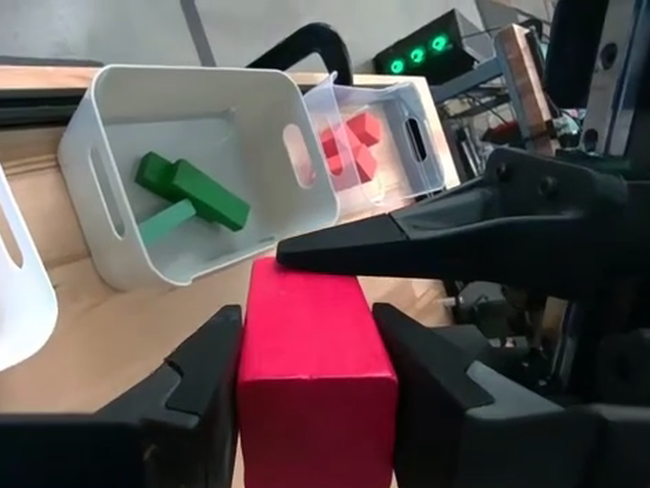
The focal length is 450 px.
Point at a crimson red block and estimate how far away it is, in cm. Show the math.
Position in the image: (316, 382)
Edges: (238, 375), (395, 375)
Size in the image = 395 - 238 = 157 px
Physical size ≈ 2.7 cm
Distance from the camera = focal length × physical size / size in the image = 450 × 2.7 / 157 = 7.7 cm
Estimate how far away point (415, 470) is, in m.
0.077
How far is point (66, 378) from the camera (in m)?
0.284
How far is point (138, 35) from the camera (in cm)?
132.7
